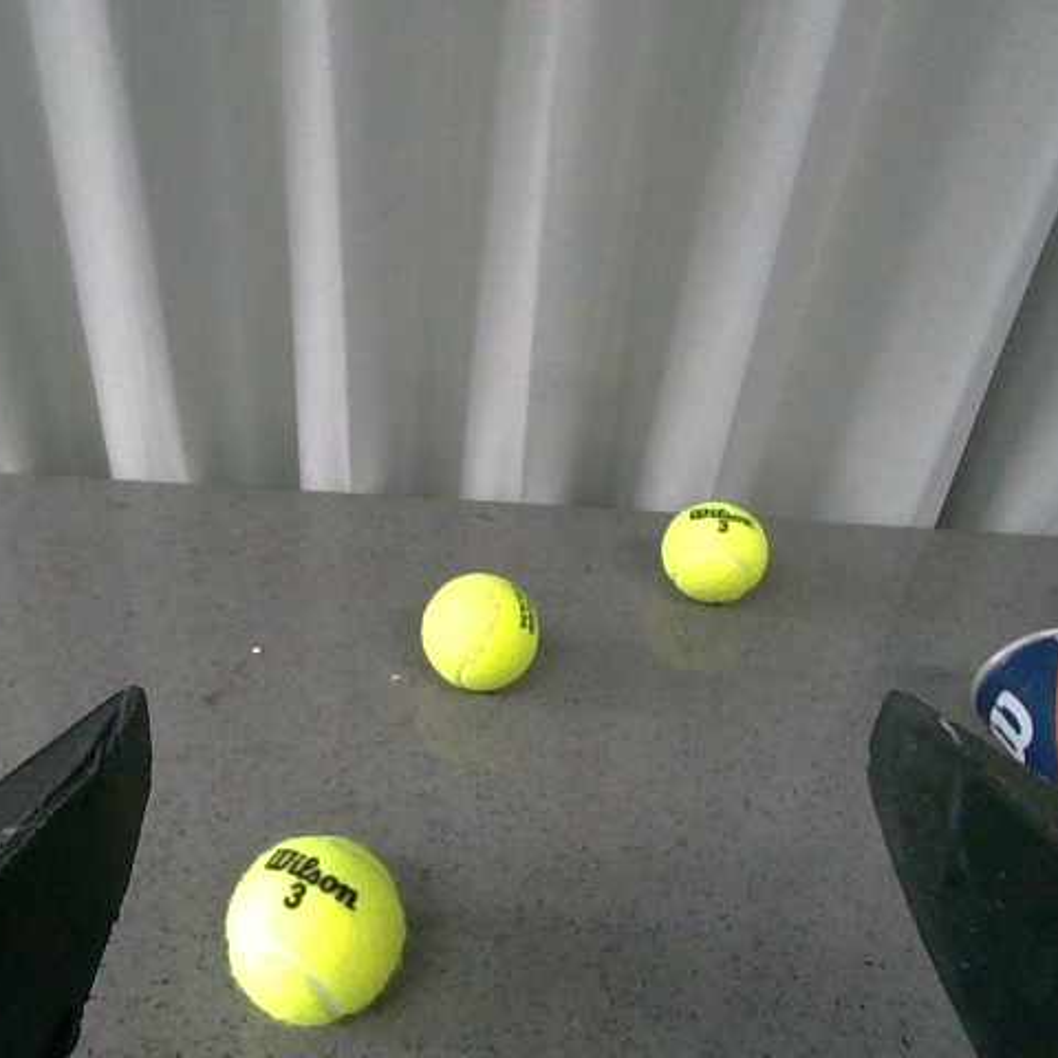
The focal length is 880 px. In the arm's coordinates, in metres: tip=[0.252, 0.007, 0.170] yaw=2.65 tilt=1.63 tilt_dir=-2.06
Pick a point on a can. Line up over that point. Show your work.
Can: at (1052, 693)
Going straight down, the gripper lands: below the picture
Offset right in the picture ≈ 0.302 m
Offset up in the picture ≈ 0.265 m
Picture right, in the arm's axes = (cos(yaw), sin(yaw)) = (cos(2.65), sin(2.65)) = (-0.882, 0.472)
Picture up, in the arm's axes = (-sin(yaw), cos(yaw)) = (-0.472, -0.882)
Move = offset right · picture right + offset up · picture up = 0.302 · (-0.882, 0.472) + 0.265 · (-0.472, -0.882) = (-0.391, -0.091) m
Target = tip + move = (0.252, 0.007) + (-0.391, -0.091) = (-0.139, -0.084) m
Distance to move = √((-0.391)² + (-0.091)²) = 0.401 m
Lined up to begin with (within 0.02 m)? 0.401 ≥ 0.02, so no
